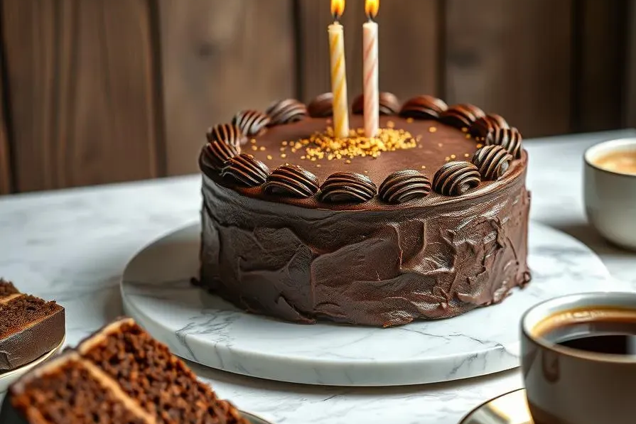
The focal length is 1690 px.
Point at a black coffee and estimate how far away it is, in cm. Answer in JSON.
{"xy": [620, 331], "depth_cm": 75.0}
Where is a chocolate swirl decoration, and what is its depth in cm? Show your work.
Pixel: (292, 182)
Edges: (266, 180), (318, 185)
Size in pixels = √((318 - 266)² + (185 - 180)²) = 52 px
Real size ≈ 2.7 cm
Depth = focal length × real size / size in pixels = 1690 × 2.7 / 52 = 87.8 cm
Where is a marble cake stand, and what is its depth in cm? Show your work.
Pixel: (343, 345)
Edges: (140, 323), (612, 283)
Size in pixels = √((612 - 140)² + (323 - 283)²) = 474 px
Real size ≈ 24.6 cm
Depth = focal length × real size / size in pixels = 1690 × 24.6 / 474 = 87.7 cm
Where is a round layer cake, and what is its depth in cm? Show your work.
Pixel: (365, 212)
Edges: (202, 215), (528, 206)
Size in pixels = √((528 - 202)² + (215 - 206)²) = 326 px
Real size ≈ 17.3 cm
Depth = focal length × real size / size in pixels = 1690 × 17.3 / 326 = 89.7 cm
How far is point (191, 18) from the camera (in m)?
1.269
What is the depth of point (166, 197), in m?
1.161
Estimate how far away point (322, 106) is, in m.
1.045
